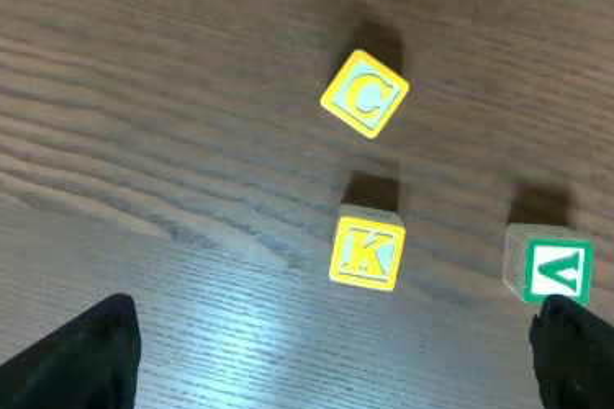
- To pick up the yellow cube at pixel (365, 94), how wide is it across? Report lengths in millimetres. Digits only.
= 29
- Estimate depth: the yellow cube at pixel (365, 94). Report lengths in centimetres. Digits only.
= 23.4
